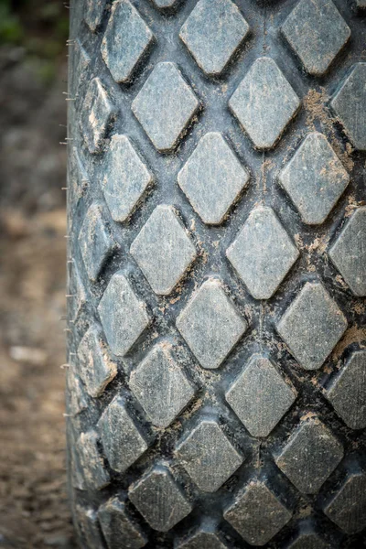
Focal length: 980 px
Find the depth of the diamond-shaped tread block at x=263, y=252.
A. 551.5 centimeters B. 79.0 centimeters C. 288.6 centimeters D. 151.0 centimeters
B

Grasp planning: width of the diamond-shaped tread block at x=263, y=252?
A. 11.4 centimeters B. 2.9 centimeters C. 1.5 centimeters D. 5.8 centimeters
D

